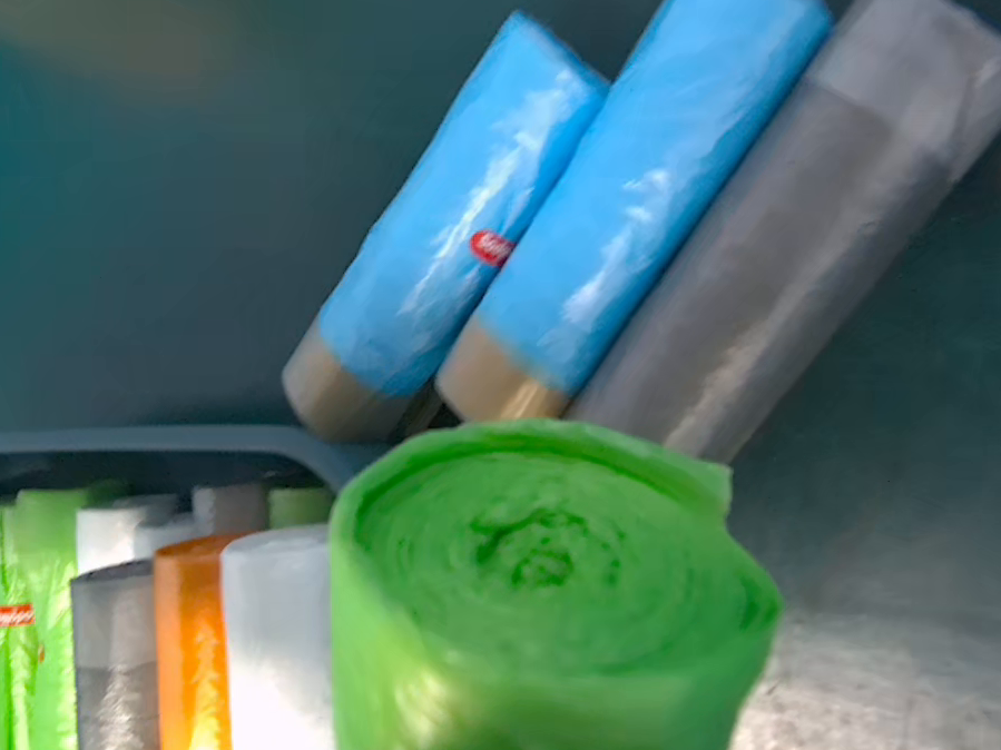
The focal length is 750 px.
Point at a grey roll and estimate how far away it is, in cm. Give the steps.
Pixel: (918, 82)
Edge pixels: (727, 185), (872, 286)
Size in pixels = sqrt((872 - 727)^2 + (286 - 185)^2) = 177 px
Actual size ≈ 4.5 cm
Distance = focal length * actual size / size in pixels = 750 * 4.5 / 177 = 19.1 cm
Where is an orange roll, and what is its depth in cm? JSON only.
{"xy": [189, 564], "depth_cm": 25.2}
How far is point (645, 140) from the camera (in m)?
0.215
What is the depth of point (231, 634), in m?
0.230
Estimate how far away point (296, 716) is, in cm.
21.9
